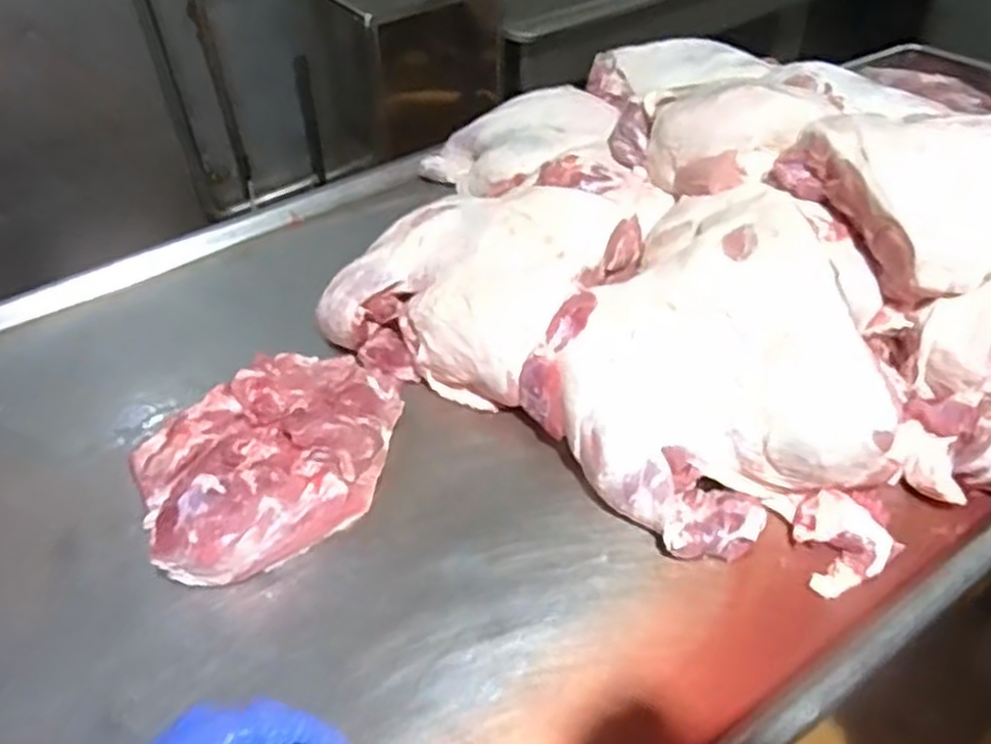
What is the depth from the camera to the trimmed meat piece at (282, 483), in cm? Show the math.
Edge pixels: (150, 558), (398, 382)
True span across the view ≈ 35.8 cm
Span in pixels = √((398 - 150)² + (558 - 382)²) = 304 px
Focal length ≈ 790 px
Distance = focal length × true span / span in pixels = 790 × 35.8 / 304 = 93.0 cm
